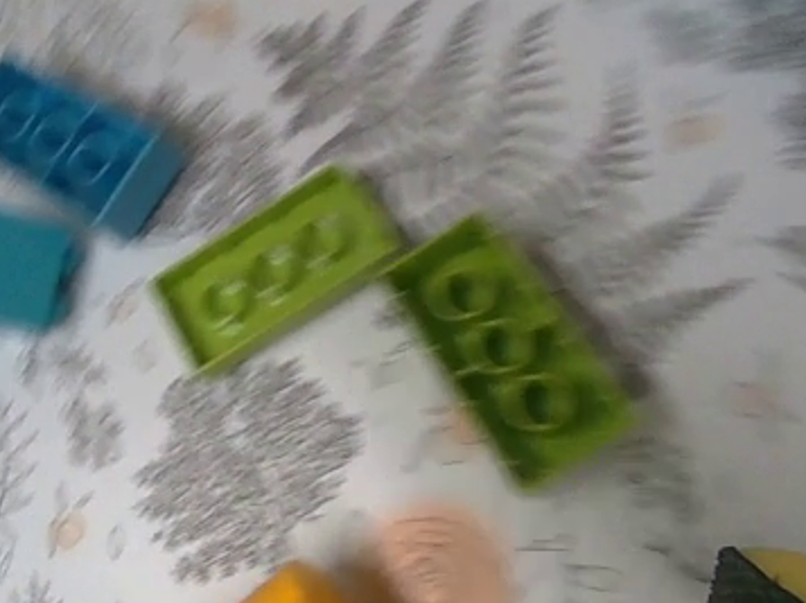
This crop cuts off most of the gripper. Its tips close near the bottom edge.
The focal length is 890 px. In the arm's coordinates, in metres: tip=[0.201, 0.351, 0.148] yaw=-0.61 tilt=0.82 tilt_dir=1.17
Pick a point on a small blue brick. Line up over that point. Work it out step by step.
Small blue brick: pixel (5, 272)
Spot straight below the gripper: (465, 593)
Gap right in the picture ≈ -0.123 m
Gap up in the picture ≈ 0.087 m
Picture right, in the arm's axes = (cos(yaw), sin(yaw)) = (cos(-0.61), sin(-0.61)) = (0.820, -0.573)
Picture up, in the arm's axes = (-sin(yaw), cos(yaw)) = (0.573, 0.820)
Move = gap right × picture right + gap up × picture up = -0.123 × (0.820, -0.573) + 0.087 × (0.573, 0.820) = (-0.051, 0.142) m
Goal = tip + move = (0.201, 0.351) + (-0.051, 0.142) = (0.150, 0.493) m
Length of the move = √((-0.051)² + 0.142²) = 0.151 m
Lined up already (within 0.02 m)? 0.151 ≥ 0.02, so no
